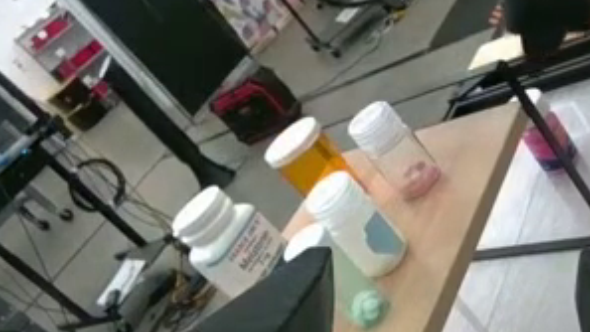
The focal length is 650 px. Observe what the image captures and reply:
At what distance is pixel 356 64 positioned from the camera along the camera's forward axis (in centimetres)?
391.2

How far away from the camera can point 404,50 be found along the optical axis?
3.527 m

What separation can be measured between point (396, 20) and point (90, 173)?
2.008 meters

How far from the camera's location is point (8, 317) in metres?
2.814

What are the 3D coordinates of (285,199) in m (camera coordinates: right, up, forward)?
(-0.034, -0.162, 3.150)

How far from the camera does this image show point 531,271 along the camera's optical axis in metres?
0.507

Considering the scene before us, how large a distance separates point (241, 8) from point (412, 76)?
7.272ft

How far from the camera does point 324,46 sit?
14.400 feet

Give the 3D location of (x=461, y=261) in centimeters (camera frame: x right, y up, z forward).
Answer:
(9.2, -5.3, 34.6)

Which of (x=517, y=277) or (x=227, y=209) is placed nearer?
(x=227, y=209)

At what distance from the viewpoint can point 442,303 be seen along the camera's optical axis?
329 mm

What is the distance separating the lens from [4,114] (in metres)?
3.313

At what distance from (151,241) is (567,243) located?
3274 millimetres

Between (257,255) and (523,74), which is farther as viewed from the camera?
(523,74)

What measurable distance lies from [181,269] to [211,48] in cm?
214.3

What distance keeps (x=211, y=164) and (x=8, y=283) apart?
3.890ft

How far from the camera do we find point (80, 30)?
4721 mm

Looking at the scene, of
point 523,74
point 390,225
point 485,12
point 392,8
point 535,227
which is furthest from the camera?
point 392,8

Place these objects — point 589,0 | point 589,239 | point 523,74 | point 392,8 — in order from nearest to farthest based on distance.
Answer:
point 589,0 < point 589,239 < point 523,74 < point 392,8

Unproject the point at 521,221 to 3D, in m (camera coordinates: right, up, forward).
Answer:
(0.205, -0.050, 0.559)

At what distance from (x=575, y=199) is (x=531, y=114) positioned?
0.156 metres

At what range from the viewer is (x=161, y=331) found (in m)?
3.011

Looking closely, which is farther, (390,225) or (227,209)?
(227,209)
